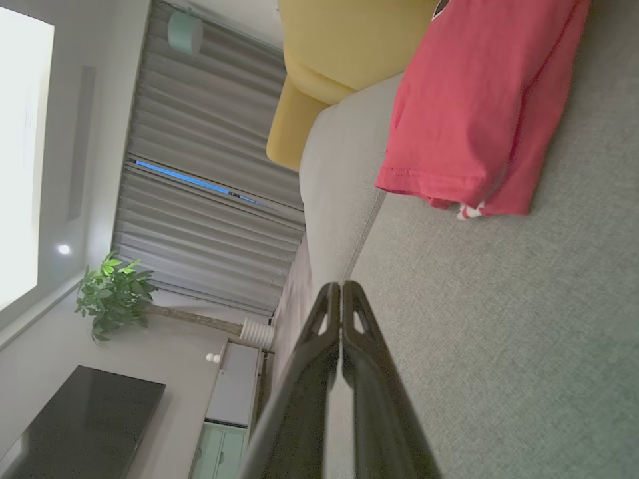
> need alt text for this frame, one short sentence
A gripper reaches over a grey fabric surface with a red garment on it, in a tilted view of a room with curtains, a plant and a dark screen.
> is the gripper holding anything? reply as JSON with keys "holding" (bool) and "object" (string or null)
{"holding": false, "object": null}
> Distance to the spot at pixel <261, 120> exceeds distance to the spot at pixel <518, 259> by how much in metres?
Roughly 3.38 m.
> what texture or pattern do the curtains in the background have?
long parallel folds
